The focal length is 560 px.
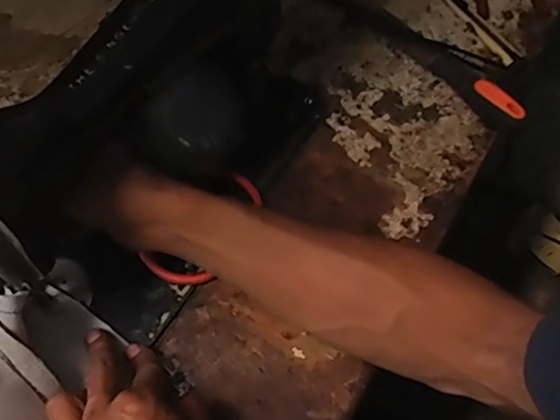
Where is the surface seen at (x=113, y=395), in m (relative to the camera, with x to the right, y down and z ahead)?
(-0.101, 0.113, 0.353)

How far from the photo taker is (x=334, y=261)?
37.3cm

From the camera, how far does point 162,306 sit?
17.61 inches

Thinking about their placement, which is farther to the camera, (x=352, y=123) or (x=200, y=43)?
(x=352, y=123)

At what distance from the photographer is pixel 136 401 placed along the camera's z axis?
337 mm

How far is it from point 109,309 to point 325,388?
17.6 centimetres

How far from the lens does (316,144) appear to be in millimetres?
520

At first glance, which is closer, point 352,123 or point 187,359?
point 187,359

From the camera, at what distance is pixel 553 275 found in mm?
1243

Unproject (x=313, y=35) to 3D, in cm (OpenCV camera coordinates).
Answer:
(3.5, -17.8, 56.0)

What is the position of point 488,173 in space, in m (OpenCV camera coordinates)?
(0.514, -0.092, 1.376)

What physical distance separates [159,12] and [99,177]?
11.3 cm

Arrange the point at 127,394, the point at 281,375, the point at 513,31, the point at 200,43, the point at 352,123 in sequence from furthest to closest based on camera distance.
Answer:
the point at 513,31 → the point at 352,123 → the point at 281,375 → the point at 200,43 → the point at 127,394

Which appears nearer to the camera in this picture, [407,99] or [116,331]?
[116,331]

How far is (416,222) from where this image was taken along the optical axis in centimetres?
48.7

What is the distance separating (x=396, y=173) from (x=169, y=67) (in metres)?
0.236

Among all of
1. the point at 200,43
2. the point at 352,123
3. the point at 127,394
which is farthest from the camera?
the point at 352,123

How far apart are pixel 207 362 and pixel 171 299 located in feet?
0.187

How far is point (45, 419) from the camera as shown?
364mm

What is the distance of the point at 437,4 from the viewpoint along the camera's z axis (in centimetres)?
59.6

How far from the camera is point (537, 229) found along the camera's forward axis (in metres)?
1.290

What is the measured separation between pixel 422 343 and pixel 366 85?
0.277 metres

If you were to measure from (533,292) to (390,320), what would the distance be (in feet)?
3.304
